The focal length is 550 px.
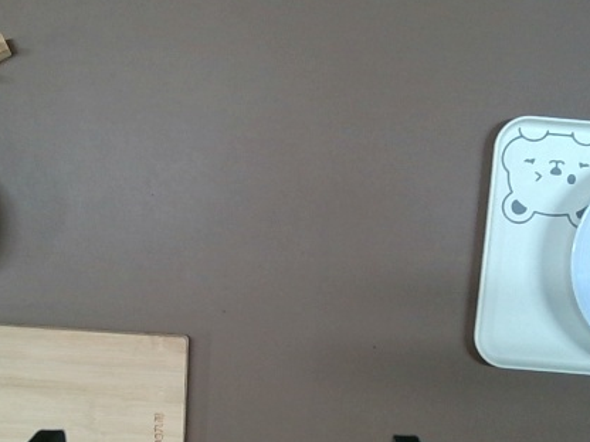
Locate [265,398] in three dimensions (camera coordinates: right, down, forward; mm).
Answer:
(-32, 195, 588)

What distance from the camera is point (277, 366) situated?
589 millimetres

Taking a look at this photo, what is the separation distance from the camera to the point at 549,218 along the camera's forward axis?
0.60 meters

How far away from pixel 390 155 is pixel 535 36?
7.71 inches

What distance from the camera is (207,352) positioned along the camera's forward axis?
0.59 m

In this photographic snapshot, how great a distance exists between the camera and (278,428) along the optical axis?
1.929 ft

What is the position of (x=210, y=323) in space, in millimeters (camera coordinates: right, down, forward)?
(-92, 112, 588)

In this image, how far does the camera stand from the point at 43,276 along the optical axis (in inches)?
22.94

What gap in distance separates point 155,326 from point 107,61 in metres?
0.29

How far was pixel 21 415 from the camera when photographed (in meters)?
0.57

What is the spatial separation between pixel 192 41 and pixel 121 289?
277 mm

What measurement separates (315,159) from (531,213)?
0.24 m

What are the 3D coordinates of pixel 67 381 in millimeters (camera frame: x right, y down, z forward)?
(-246, 174, 568)

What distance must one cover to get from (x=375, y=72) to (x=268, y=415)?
386mm

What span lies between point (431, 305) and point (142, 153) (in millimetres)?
352

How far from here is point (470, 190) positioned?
0.60 metres

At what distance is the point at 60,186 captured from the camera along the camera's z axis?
1.920 ft

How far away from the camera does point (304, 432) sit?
0.59m
